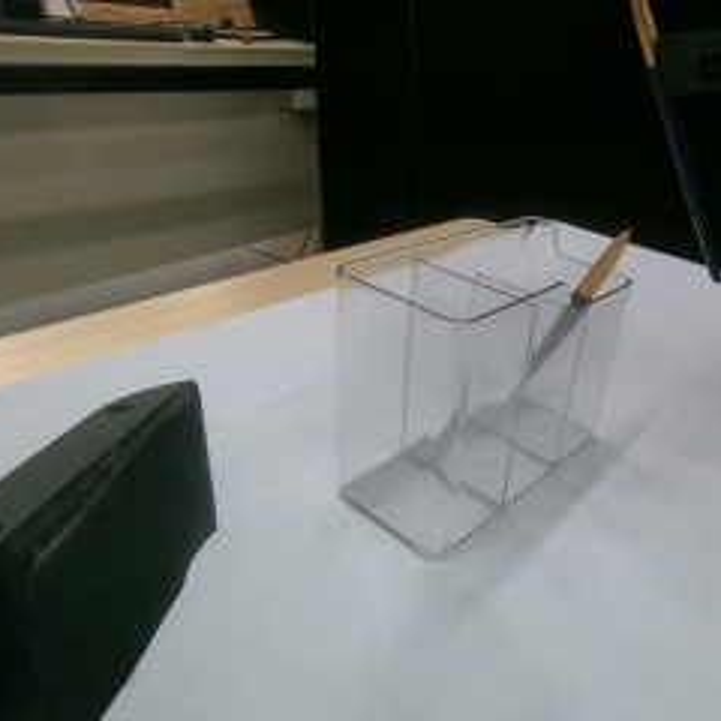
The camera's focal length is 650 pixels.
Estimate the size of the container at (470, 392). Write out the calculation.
Actual size ≈ 13.4 cm
Edges: (485, 226), (485, 527)
Size in the image = 527 - 226 = 301 px
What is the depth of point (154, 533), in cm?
7.4
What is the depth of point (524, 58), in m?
1.306
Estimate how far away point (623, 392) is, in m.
0.381
